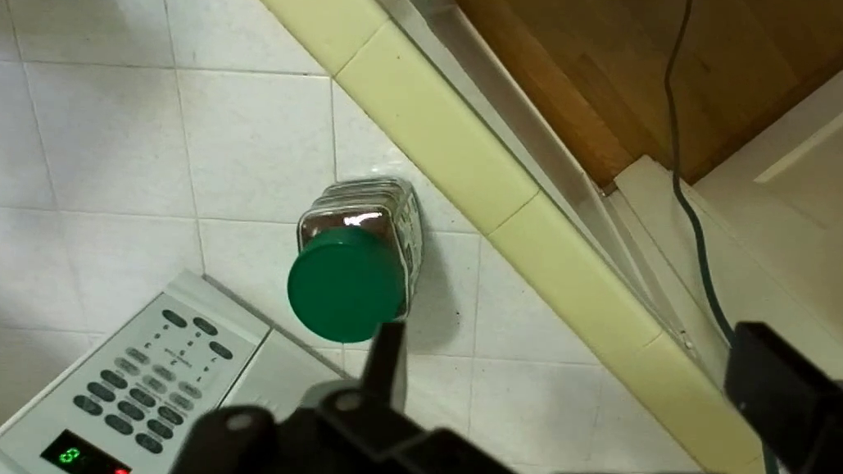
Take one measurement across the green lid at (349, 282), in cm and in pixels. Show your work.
Actual size ≈ 6.9 cm
Edges: (306, 326), (388, 244)
Apparent size = √((388 − 306)² + (326 − 244)²) = 116 px
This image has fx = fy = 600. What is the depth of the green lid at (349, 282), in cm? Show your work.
Depth = focal length × actual size / apparent size = 600 × 6.9 / 116 = 35.7 cm
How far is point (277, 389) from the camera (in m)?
0.419
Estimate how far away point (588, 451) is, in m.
0.526
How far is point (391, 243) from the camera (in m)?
0.359
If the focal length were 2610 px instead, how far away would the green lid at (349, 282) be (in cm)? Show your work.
Depth = focal length × actual size / apparent size = 2610 × 6.9 / 116 = 155.2 cm
